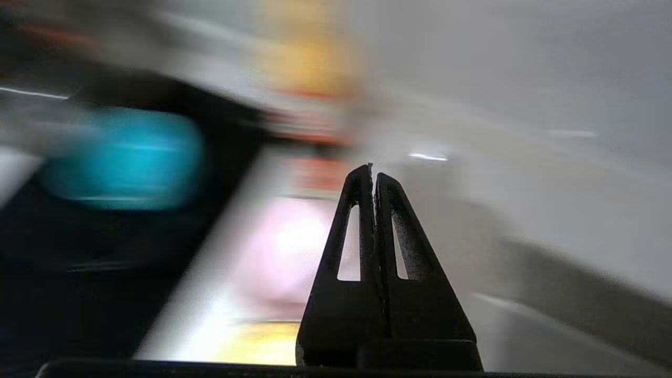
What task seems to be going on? The gripper seems to be moving over a surface with colourful items, but the exact task isn't clear.
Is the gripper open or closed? The gripper looks closed, with its finger tips together.
Ranking point (502, 348) and point (306, 180) by distance from the camera, which comes out farther? Reply in plain English. My answer is point (306, 180).
How far back from the lens is point (576, 325) in cm? A rough figure will do. Reply in plain English. Close to 33 centimeters.
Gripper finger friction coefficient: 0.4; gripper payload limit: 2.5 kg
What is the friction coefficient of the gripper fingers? It is 0.4.
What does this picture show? A motion-blurred view from above shows a black gripper over a pale surface, with blurry pink, yellow, orange and teal shapes and a dark area on the left.
